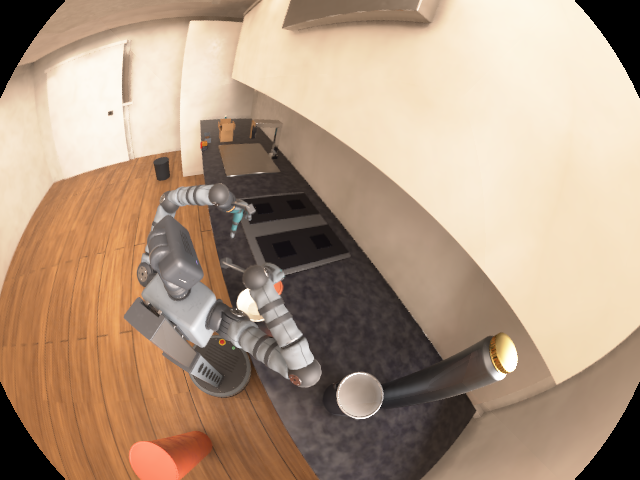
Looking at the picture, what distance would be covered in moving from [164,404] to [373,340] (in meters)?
1.546

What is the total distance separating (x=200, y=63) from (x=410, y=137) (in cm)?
293.4

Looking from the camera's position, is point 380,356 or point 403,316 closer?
point 380,356

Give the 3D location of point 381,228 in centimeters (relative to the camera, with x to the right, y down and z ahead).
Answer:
(31.8, -5.9, 105.7)

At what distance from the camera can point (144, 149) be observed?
2.830 m

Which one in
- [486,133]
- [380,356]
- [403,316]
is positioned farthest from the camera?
[403,316]

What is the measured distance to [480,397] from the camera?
23.37 inches

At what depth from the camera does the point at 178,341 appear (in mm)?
481

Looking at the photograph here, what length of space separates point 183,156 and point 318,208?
99.76 inches

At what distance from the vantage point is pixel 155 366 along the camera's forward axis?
1.055m

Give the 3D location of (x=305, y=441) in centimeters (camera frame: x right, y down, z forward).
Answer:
(-4.9, 67.8, 47.7)

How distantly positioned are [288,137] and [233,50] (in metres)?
1.725

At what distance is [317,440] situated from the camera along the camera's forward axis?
0.487 metres

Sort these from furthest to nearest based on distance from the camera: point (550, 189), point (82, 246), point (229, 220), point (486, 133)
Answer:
1. point (82, 246)
2. point (229, 220)
3. point (486, 133)
4. point (550, 189)

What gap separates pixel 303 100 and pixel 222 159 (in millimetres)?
1106

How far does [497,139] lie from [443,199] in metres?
0.176

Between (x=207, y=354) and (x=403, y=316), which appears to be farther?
(x=207, y=354)

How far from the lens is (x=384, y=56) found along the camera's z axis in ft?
1.293

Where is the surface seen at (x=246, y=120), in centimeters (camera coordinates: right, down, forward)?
(-105.2, -171.1, 255.9)

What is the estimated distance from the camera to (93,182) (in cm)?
205.8

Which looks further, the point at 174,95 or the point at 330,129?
the point at 174,95

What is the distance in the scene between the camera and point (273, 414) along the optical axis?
1119 millimetres

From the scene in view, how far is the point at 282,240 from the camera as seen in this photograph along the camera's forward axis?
109.3 cm
